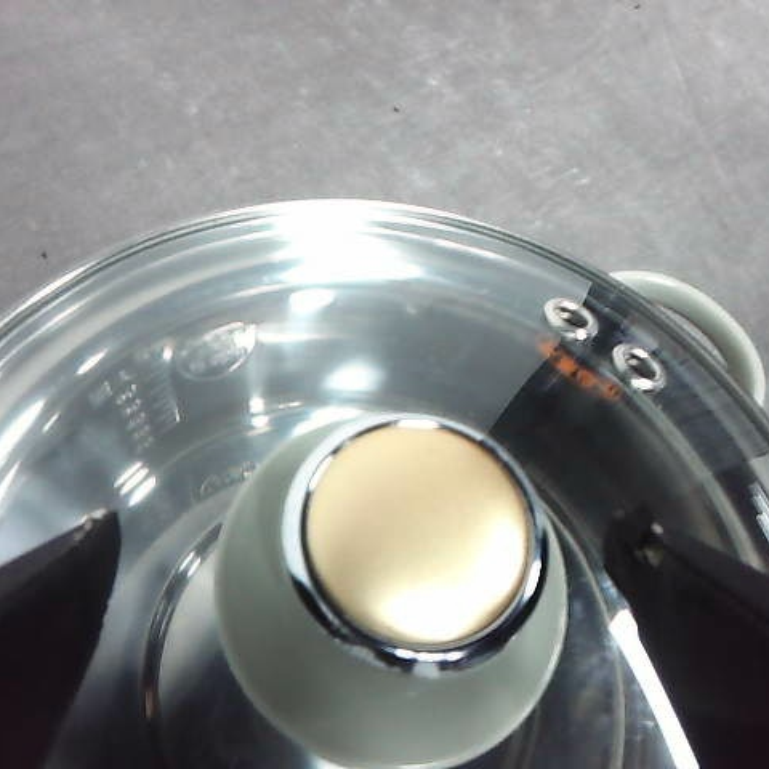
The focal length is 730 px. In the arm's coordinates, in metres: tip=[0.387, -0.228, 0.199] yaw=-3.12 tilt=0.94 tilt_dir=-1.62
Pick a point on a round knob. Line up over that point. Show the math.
Round knob: at (398, 599)
Spot straight below the gripper: (367, 532)
Error right in the image ≈ 0.006 m
Error up in the image ≈ -0.013 m
Image right, in the arm's axes = (cos(yaw), sin(yaw)) = (cos(-3.12), sin(-3.12)) = (-1.000, -0.022)
Image up, in the arm's axes = (-sin(yaw), cos(yaw)) = (0.022, -1.000)
Move = error right × image right + error up × image up = 0.006 × (-1.000, -0.022) + (-0.013) × (0.022, -1.000) = (-0.006, 0.013) m
New position = tip + move = (0.387, -0.228) + (-0.006, 0.013) = (0.381, -0.215) m
Distance to move = √((-0.006)² + 0.013²) = 0.014 m
Lined up before the move (within 0.02 m)? 0.014 < 0.02, so yes
